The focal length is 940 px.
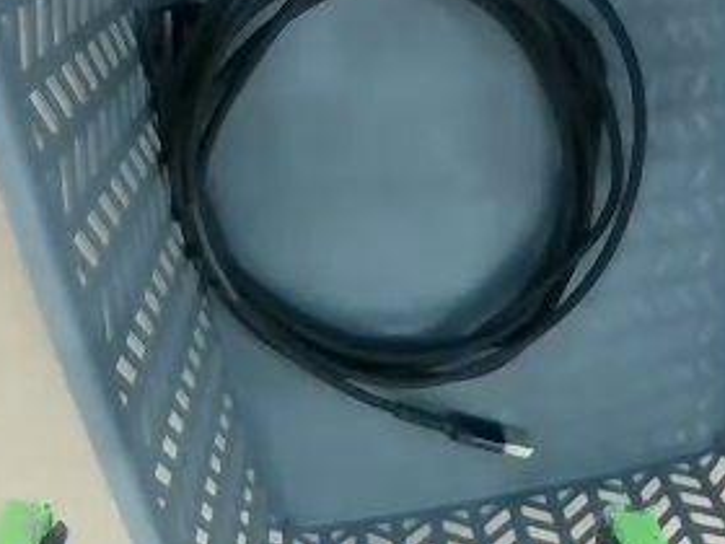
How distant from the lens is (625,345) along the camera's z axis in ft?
1.192

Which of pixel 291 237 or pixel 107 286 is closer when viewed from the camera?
pixel 107 286

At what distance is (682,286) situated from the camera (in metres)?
0.352

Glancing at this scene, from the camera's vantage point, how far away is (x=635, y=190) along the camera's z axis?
0.327 meters

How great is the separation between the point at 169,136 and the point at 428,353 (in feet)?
0.416

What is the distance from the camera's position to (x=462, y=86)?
0.318m

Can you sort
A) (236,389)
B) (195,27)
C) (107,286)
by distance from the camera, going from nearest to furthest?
1. (107,286)
2. (195,27)
3. (236,389)

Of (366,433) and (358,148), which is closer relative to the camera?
(358,148)

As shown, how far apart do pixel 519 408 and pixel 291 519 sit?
0.108 metres

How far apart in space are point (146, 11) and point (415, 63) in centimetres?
9.2

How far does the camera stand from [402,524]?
38.7 cm

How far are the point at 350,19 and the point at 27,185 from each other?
14.5 centimetres

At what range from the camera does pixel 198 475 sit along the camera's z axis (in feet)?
0.947

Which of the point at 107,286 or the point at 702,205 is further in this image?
the point at 702,205

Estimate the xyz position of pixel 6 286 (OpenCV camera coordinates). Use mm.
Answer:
(-136, 6, 343)

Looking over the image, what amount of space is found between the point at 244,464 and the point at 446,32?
17.9 centimetres

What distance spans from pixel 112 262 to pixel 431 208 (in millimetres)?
131

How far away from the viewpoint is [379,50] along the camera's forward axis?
0.312 m

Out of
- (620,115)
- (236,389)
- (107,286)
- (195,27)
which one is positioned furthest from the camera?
(236,389)

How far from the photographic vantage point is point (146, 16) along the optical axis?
0.981ft

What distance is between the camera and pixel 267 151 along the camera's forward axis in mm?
325

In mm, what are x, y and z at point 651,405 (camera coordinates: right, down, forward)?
(119, 56, 375)

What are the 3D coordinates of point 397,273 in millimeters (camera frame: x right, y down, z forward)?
(13, 0, 348)
